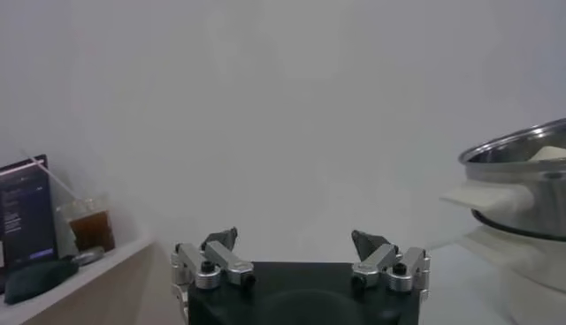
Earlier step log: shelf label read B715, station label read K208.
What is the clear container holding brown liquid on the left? A drink cup
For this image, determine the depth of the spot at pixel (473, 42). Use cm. 59.7
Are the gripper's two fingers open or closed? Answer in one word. Open
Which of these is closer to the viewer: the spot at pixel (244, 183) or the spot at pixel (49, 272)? spot at pixel (49, 272)
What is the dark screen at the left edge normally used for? It is used for displaying text and images.
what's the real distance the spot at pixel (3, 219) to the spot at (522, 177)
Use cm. 95.2
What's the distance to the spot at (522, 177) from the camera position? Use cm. 27.5
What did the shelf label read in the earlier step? The shelf label read B715.
